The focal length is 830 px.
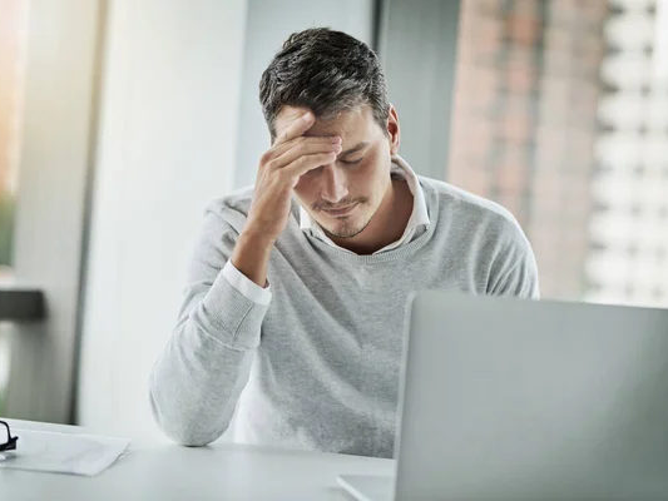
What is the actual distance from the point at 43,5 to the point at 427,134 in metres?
1.21

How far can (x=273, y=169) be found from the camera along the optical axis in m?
1.44

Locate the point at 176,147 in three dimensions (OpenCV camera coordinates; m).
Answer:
(-0.46, -0.30, 2.39)

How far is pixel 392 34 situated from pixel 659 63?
2.66ft

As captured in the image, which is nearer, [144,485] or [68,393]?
[144,485]

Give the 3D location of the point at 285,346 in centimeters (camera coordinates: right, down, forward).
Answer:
(-9, 17, 151)

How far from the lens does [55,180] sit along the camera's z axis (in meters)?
2.46

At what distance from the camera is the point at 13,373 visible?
97.2 inches

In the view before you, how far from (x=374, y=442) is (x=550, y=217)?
4.32 feet

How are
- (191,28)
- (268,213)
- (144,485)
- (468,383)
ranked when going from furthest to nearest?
(191,28) → (268,213) → (144,485) → (468,383)

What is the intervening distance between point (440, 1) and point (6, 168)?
1.40 m

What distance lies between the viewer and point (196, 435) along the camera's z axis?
50.7 inches

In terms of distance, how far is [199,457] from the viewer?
1206 mm

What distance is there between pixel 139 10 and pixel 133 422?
1218 millimetres

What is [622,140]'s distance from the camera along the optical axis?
8.19ft

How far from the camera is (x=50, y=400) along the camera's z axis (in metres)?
2.51

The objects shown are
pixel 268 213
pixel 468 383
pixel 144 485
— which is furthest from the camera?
pixel 268 213

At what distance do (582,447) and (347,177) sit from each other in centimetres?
77

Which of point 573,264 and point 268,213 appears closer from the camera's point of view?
point 268,213

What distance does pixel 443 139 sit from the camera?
101 inches

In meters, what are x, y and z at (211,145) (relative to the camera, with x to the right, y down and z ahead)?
(-0.35, -0.30, 2.35)

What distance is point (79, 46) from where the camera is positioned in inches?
96.9

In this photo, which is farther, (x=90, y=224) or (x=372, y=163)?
(x=90, y=224)
